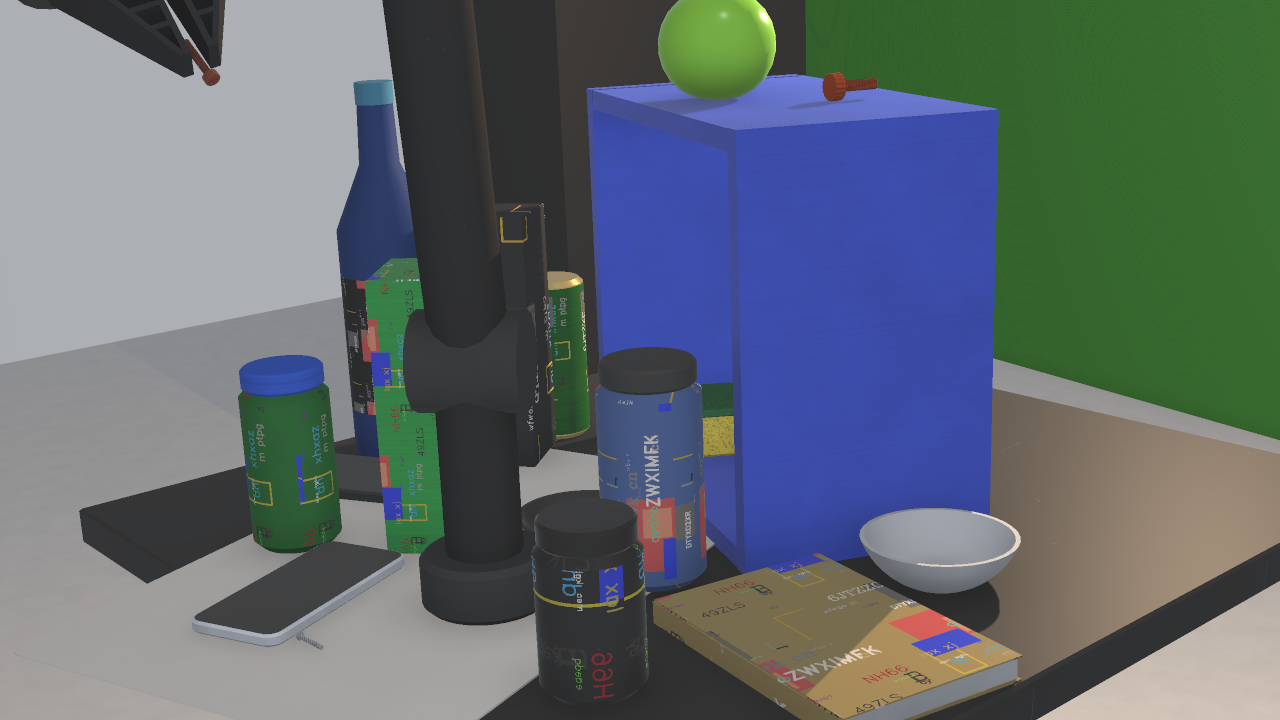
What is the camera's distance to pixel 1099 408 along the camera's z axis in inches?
171.37

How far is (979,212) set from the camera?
1004mm

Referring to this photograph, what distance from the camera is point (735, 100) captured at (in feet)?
3.641

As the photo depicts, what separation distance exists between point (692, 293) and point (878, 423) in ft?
1.019

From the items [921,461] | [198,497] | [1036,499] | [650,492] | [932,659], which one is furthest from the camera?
[198,497]

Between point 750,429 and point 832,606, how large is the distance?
0.128 m

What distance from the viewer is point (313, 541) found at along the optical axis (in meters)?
1.076

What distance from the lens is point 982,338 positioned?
3.372ft

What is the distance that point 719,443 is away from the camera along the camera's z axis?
3.938 ft

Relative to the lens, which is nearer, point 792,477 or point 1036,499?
point 792,477

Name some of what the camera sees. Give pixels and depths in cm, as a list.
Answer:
- jar (590, 602): 82.8 cm

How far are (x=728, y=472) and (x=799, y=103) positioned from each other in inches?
11.03

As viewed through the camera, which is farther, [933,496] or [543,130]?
[543,130]

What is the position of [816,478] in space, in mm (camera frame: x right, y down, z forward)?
(115, 77, 1014)

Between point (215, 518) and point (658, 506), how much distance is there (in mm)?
375

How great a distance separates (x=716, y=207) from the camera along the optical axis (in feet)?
4.200

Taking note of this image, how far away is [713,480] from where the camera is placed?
1.152m

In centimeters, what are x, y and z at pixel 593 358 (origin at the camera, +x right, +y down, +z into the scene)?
(-9.1, -0.3, 304.5)
